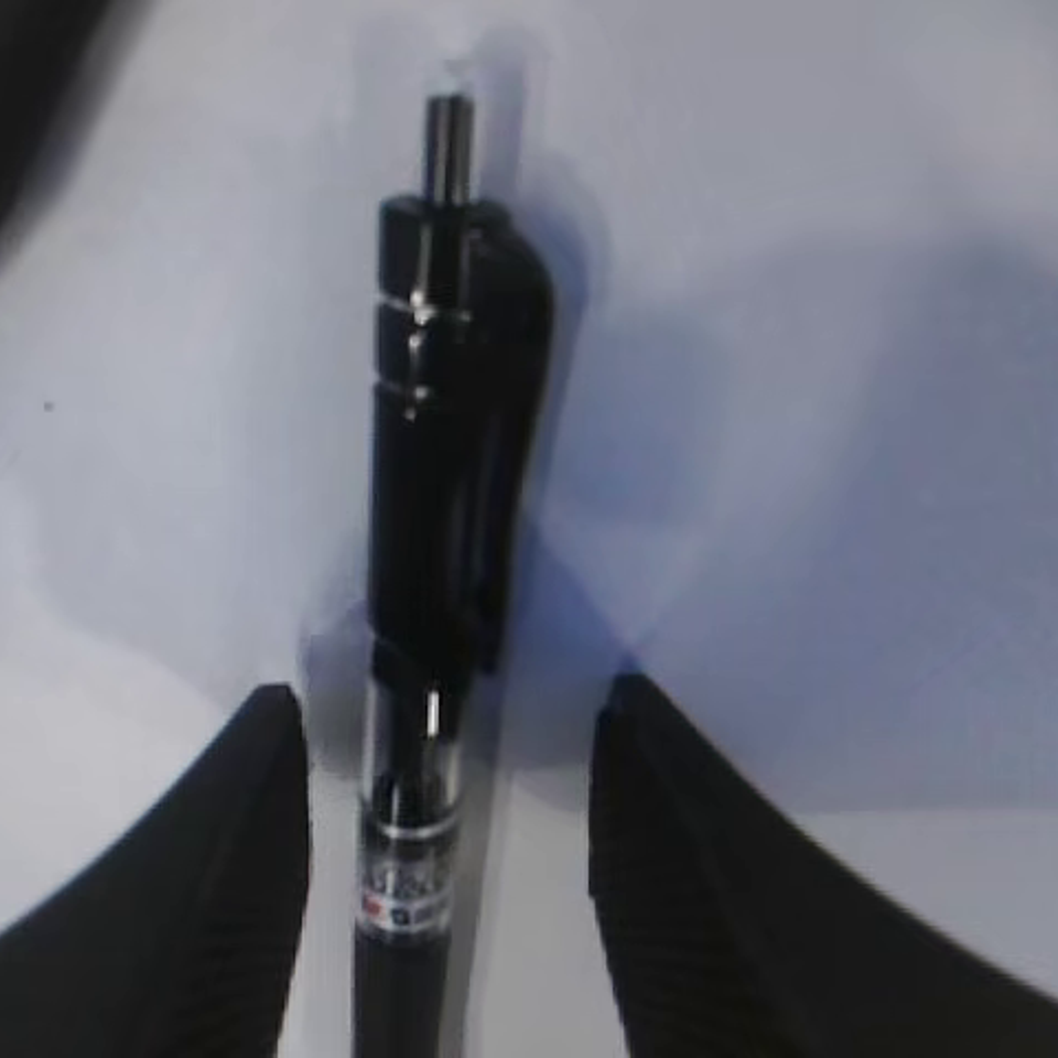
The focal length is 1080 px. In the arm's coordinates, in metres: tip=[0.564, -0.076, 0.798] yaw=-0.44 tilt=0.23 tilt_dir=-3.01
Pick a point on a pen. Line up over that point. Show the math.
Pen: at (435, 662)
Going straight down, the gripper lands at: (446, 715)
Gap right in the picture: about 0.000 m
Gap up in the picture: about 0.013 m
Picture right, in the arm's axes = (cos(yaw), sin(yaw)) = (cos(-0.44), sin(-0.44)) = (0.905, -0.426)
Picture up, in the arm's axes = (-sin(yaw), cos(yaw)) = (0.426, 0.905)
Move = gap right * picture right + gap up * picture up = 0.000 * (0.905, -0.426) + 0.013 * (0.426, 0.905) = (0.006, 0.012) m
Target = tip + move = (0.564, -0.076) + (0.006, 0.012) = (0.570, -0.064) m
Distance to move = sqrt(0.006^2 + 0.012^2) = 0.013 m
Already lined up (within 0.02 m)? 0.013 < 0.02, so yes
